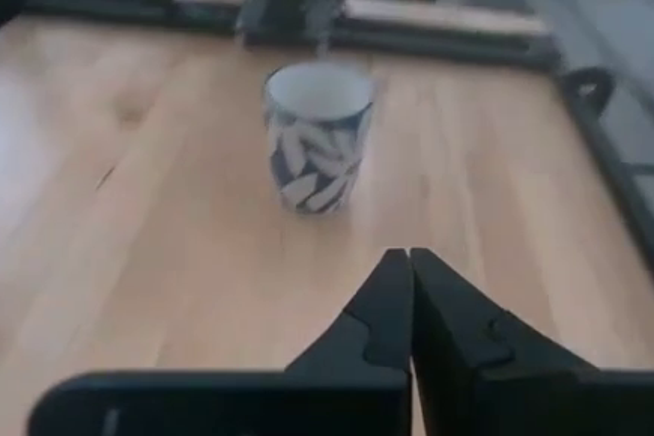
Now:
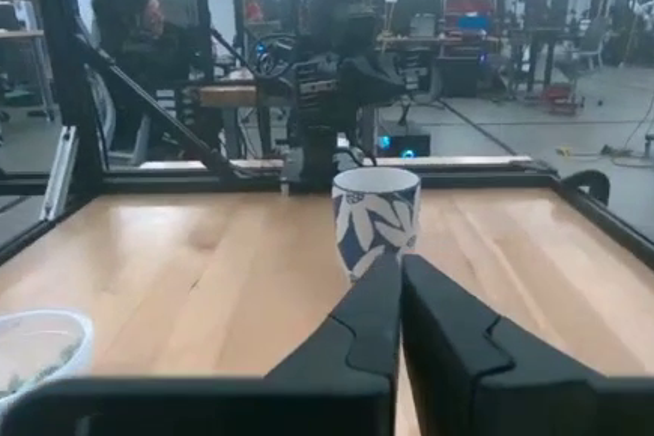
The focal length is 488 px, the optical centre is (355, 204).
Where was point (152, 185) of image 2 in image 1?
[79, 11]
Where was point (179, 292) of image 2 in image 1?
[86, 187]
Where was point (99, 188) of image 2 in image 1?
[15, 5]
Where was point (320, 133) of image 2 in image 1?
out of view
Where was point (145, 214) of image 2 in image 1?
[65, 55]
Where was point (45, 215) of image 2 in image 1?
out of view
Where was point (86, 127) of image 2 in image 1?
out of view
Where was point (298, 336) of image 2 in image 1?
[206, 270]
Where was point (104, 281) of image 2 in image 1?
[2, 159]
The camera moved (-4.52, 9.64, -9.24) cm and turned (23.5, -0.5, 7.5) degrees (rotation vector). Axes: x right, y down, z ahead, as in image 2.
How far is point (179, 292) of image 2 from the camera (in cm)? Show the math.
Match in image 1: (86, 187)
Lens distortion: small
With the camera's turn undone = (86, 187) rotated by (-23.5, 0.5, -7.5) degrees = (82, 435)
Disparity in y = 435 − 292 = 143 px
Pixels from centre = 435 − 204 = 231 px
Depth = (focal length × move down − pixels from centre × move ahead) ÷ disparity = (488 × 9.64 − 231 × (-9.24)) ÷ 143 = (4704.32 − (-2134.44)) ÷ 143 = 6838.76 ÷ 143 = 47.8 cm
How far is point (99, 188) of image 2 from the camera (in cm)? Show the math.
Match in image 1: (15, 5)
Lens distortion: small
With the camera's turn undone = (15, 5) rotated by (-23.5, 0.5, -7.5) degrees = (32, 257)
Disparity in y = 257 − 188 = 69 px
Pixels from centre = 257 − 204 = 53 px
Depth = (focal length × move down − pixels from centre × move ahead) ÷ disparity = (488 × 9.64 − 53 × (-9.24)) ÷ 69 = (4704.32 − (-489.72)) ÷ 69 = 5194.04 ÷ 69 = 75.3 cm
